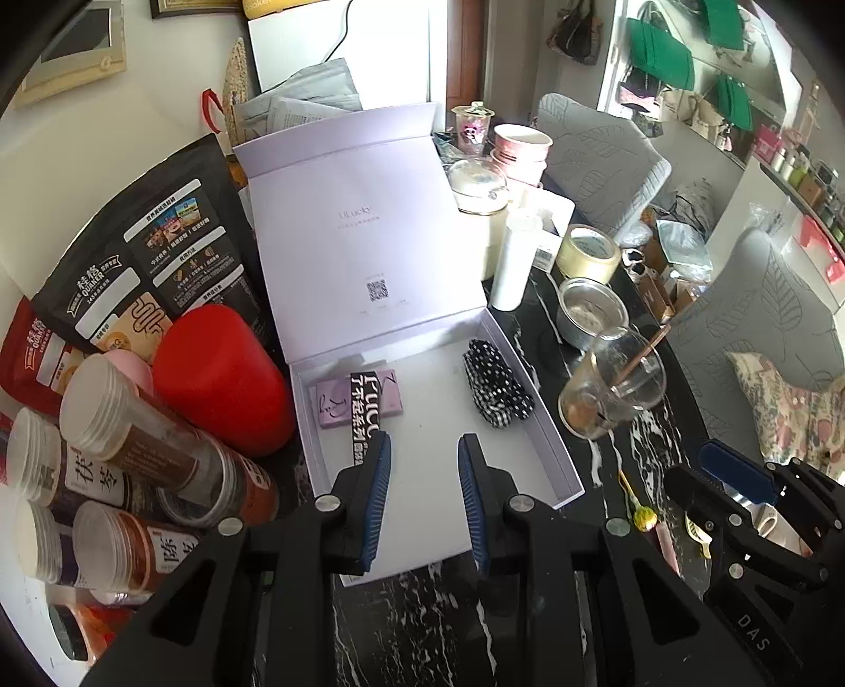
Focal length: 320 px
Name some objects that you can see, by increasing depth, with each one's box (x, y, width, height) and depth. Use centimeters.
- red cylindrical canister: [153, 304, 143, 153], 21.0 cm
- clear plastic jar: [158, 435, 121, 93], 23.1 cm
- clear glass cup: [558, 327, 108, 113], 26.3 cm
- black polka dot cloth: [463, 339, 71, 89], 31.7 cm
- white open gift box: [236, 104, 348, 478], 32.0 cm
- white plastic bottle: [490, 208, 53, 103], 32.9 cm
- purple small box: [316, 369, 87, 60], 33.8 cm
- pink paper cup: [494, 124, 59, 39], 36.4 cm
- pink paper cup: [491, 150, 56, 37], 40.5 cm
- small metal bowl: [557, 278, 72, 72], 41.2 cm
- tape roll: [556, 224, 66, 60], 47.3 cm
- grey patterned chair: [537, 93, 134, 143], 52.3 cm

